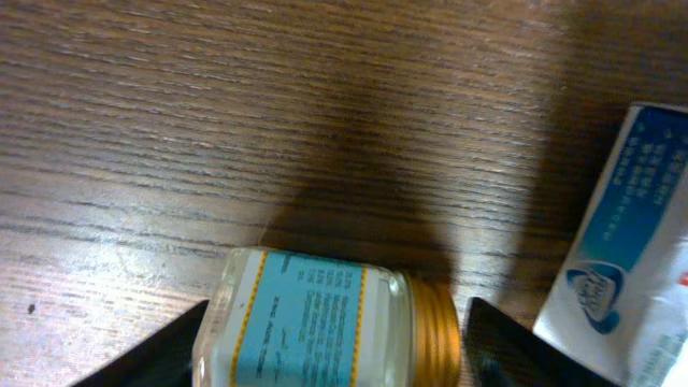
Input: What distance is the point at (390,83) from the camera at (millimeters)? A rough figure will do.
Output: ~84 mm.
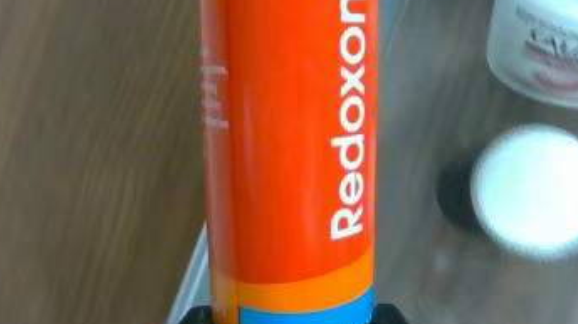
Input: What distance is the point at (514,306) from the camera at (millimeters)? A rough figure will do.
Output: ~232 mm.
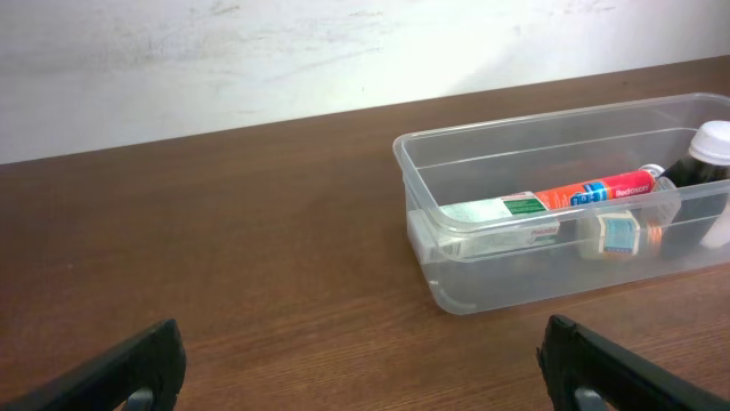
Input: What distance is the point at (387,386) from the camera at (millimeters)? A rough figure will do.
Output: ~245 mm.
